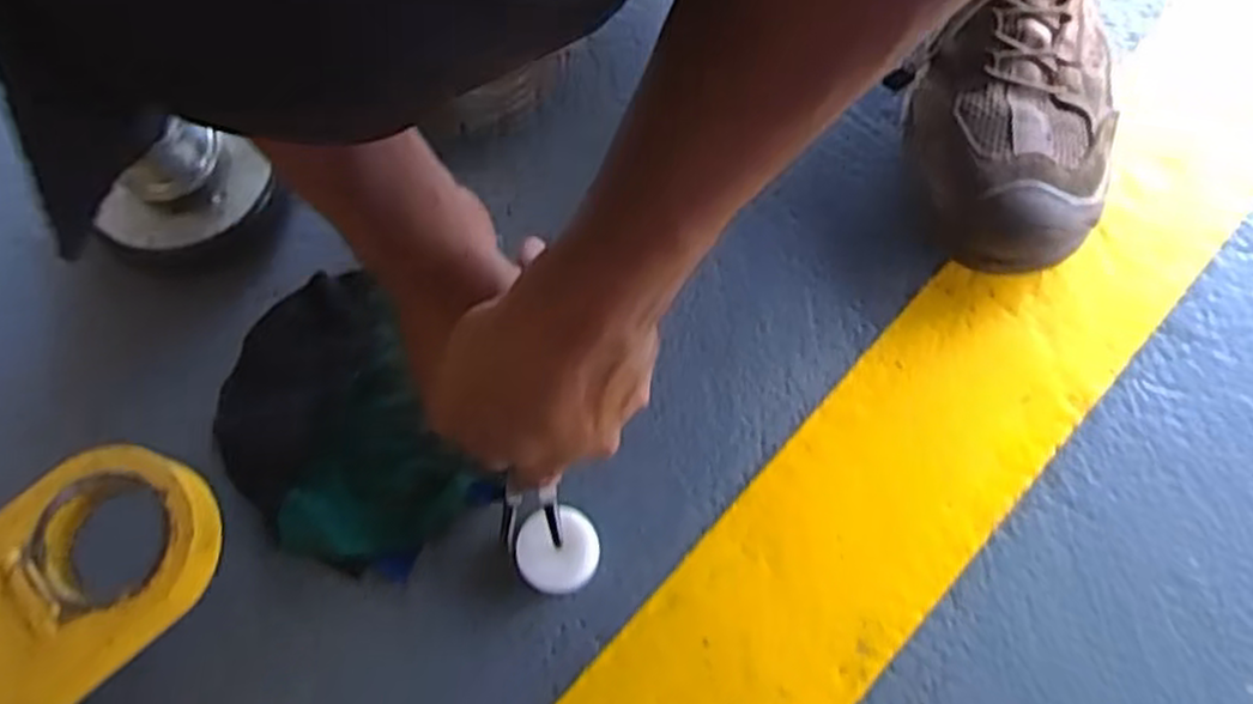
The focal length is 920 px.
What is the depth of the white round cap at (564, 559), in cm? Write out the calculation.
Opposite edges: (560, 504), (560, 595)
Physical size ≈ 4.4 cm
Apparent size = 595 − 504 = 91 px
Distance = focal length × physical size ÷ apparent size = 920 × 4.4 ÷ 91 = 44.5 cm
